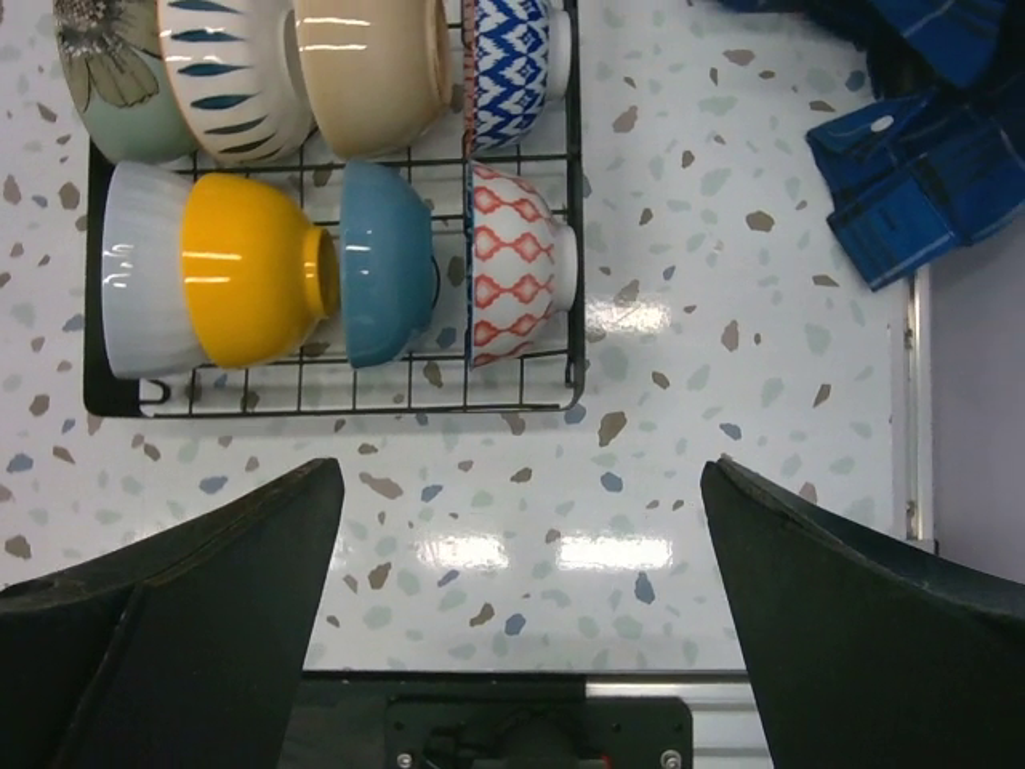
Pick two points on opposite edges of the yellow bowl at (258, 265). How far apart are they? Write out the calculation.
Actual size ≈ 9.7 cm
Edges: (260, 183), (260, 362)
Size in pixels = 362 − 183 = 179 px
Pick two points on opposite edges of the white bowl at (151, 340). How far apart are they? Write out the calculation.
Actual size ≈ 10.9 cm
Edges: (137, 164), (158, 376)
Size in pixels = √((158 − 137)² + (376 − 164)²) = 213 px
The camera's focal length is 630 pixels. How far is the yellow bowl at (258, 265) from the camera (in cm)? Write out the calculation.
Depth = focal length × actual size ÷ size in pixels = 630 × 9.7 ÷ 179 = 34.1 cm
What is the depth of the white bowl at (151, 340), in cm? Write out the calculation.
Depth = focal length × actual size ÷ size in pixels = 630 × 10.9 ÷ 213 = 32.2 cm
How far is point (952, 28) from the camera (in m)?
0.318
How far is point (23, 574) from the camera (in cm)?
42.4
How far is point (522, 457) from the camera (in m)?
0.421
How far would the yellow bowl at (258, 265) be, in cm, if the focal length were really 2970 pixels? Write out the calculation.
Depth = focal length × actual size ÷ size in pixels = 2970 × 9.7 ÷ 179 = 160.9 cm
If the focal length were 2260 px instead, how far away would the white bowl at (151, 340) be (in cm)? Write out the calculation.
Depth = focal length × actual size ÷ size in pixels = 2260 × 10.9 ÷ 213 = 115.7 cm
